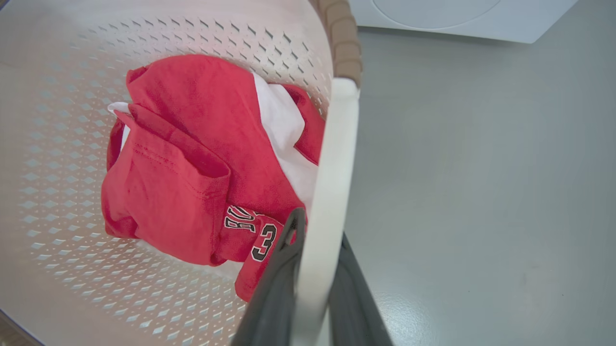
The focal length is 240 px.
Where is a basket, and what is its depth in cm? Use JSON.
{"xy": [95, 292], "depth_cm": 18.4}
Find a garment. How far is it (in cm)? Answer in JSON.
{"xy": [199, 197], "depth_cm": 16.4}
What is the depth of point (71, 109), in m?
0.203
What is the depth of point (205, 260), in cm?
18.2
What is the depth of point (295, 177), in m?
0.167
